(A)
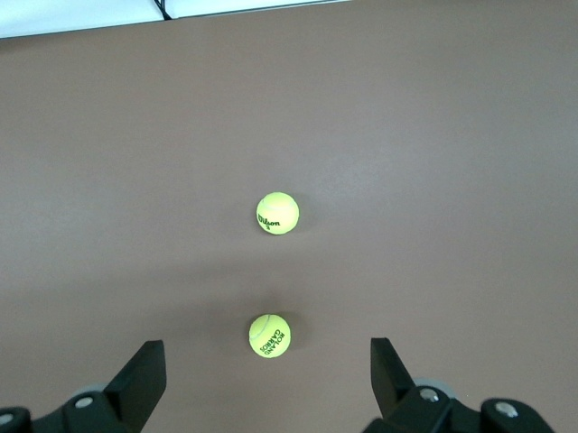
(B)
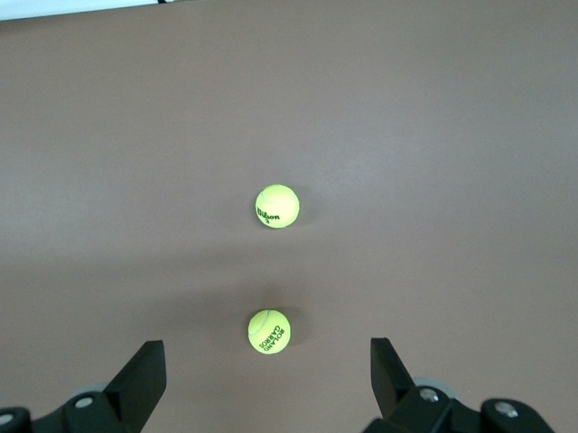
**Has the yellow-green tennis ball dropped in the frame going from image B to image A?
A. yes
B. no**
B. no

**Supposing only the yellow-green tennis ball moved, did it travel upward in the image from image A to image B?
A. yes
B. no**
B. no

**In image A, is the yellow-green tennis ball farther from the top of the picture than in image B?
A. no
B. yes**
A. no

